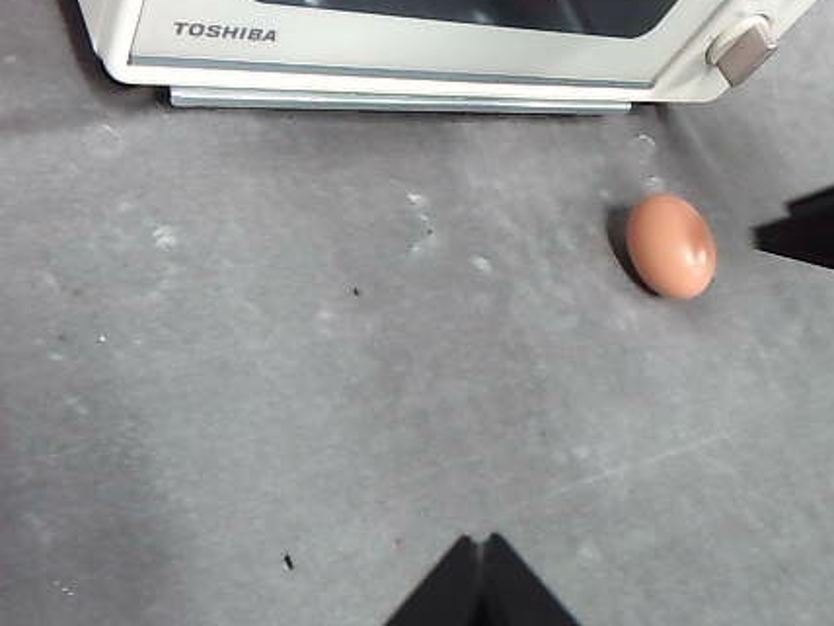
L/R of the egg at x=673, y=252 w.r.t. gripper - right
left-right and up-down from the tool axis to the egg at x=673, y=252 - 0.098 m right and 0.044 m down
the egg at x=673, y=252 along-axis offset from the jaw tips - 0.342 m
